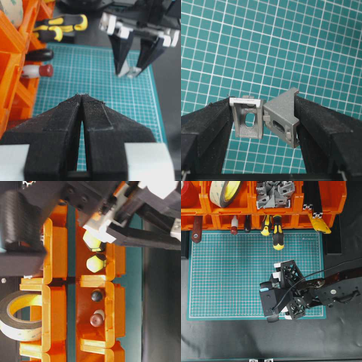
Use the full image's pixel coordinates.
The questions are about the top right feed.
Judging from the image, how far is the green cutting mat at 253,45 from point 348,68? [m] Round it. Number only.
0.11

How far off is point 223,27 from point 329,128? [m] Round it. Number only.
0.17

How far from the camera would you say point 348,68 is? [m] Round it. Number only.
0.27

Under 0.1 m from the camera, the green cutting mat at 253,45?
No

Note to self: check how much farther point 313,7 is from the camera than point 329,128. [m] Round it. Number only.
0.16

Can you tell me which is farther away, point 286,120 or point 339,103?
point 339,103

distance point 339,103 and point 313,7
[m] Round it. Number only.
0.11

Distance from point 286,120 to point 345,8? [m] Round it. Number only.
0.19

